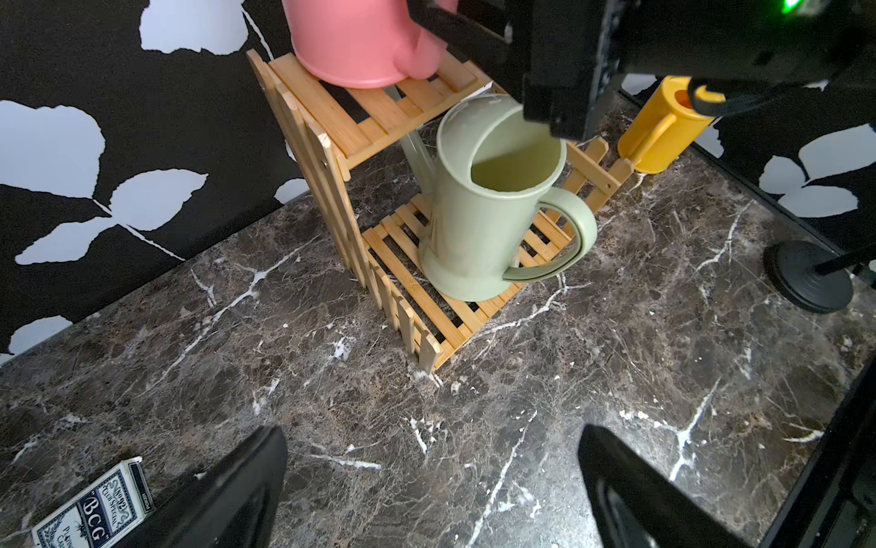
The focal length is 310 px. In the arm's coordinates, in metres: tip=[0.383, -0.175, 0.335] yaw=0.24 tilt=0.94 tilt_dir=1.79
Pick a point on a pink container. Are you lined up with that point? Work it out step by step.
Pink container: at (360, 44)
Going straight down, the gripper lands at: (422, 435)
Gap right in the picture: about -0.039 m
Gap up in the picture: about 0.182 m
Picture right, in the arm's axes = (cos(yaw), sin(yaw)) = (cos(0.24), sin(0.24)) = (0.971, 0.238)
Picture up, in the arm's axes = (-sin(yaw), cos(yaw)) = (-0.238, 0.971)
Move = gap right * picture right + gap up * picture up = -0.039 * (0.971, 0.238) + 0.182 * (-0.238, 0.971) = (-0.081, 0.167) m
Target = tip + move = (0.383, -0.175) + (-0.081, 0.167) = (0.302, -0.008) m
Distance to move = sqrt((-0.081)^2 + 0.167^2) = 0.186 m
Lined up (within 0.02 m)? 0.186 >= 0.02, so no
